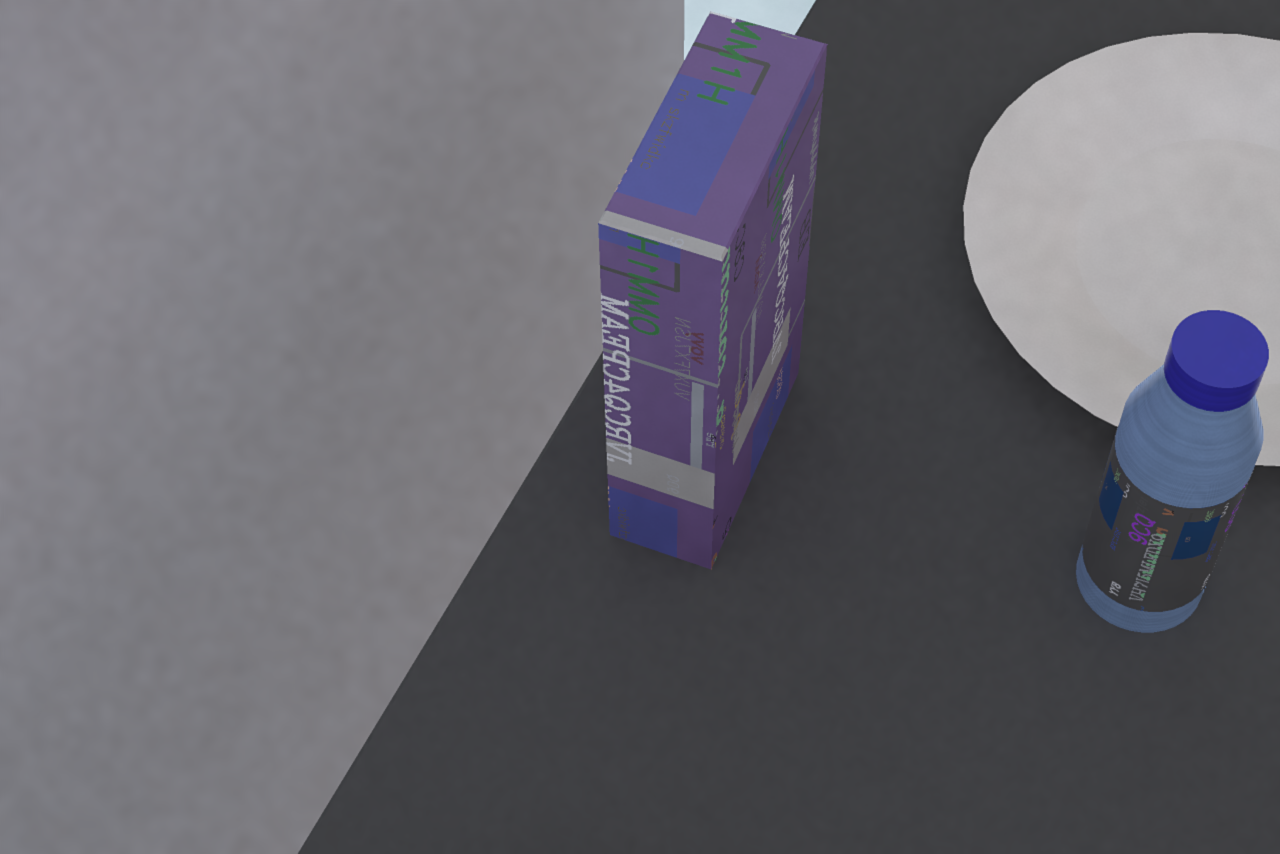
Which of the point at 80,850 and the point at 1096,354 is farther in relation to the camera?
the point at 80,850

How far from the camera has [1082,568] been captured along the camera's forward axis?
31.41 inches

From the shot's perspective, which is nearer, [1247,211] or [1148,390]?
[1148,390]

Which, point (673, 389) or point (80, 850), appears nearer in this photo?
point (673, 389)

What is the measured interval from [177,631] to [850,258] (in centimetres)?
45.8

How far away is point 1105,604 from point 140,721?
1.874ft

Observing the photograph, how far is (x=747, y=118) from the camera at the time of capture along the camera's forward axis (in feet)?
2.267

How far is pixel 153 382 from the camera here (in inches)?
40.77

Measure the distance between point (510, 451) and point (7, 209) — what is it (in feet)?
2.396

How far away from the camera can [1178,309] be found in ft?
2.857

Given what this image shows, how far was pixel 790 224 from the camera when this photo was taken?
746 millimetres

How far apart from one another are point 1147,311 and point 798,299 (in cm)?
15.4

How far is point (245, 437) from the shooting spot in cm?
115.3

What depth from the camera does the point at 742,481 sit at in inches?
32.10

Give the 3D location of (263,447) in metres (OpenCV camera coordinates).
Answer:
(-0.199, 0.011, 1.178)

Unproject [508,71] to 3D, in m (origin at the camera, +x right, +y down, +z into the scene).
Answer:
(-0.077, -0.208, 1.305)

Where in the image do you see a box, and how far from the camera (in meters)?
[708,284], 0.673 meters

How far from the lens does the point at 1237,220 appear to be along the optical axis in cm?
89.5
